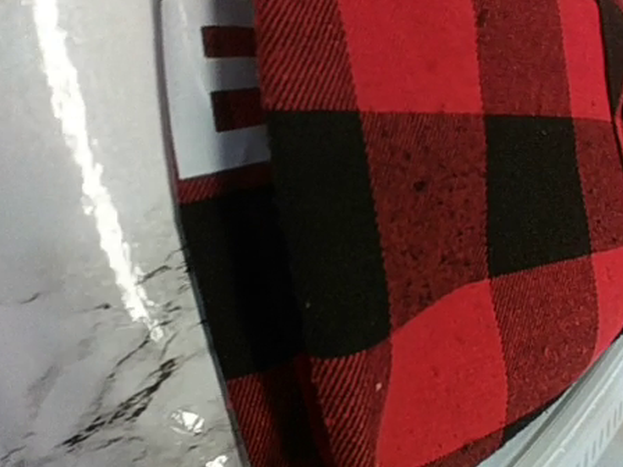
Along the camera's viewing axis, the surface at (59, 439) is 8.1cm out.
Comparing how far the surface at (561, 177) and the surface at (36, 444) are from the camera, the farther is the surface at (561, 177).
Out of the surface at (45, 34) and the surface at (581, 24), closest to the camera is the surface at (45, 34).
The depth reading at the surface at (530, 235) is 10.8cm.
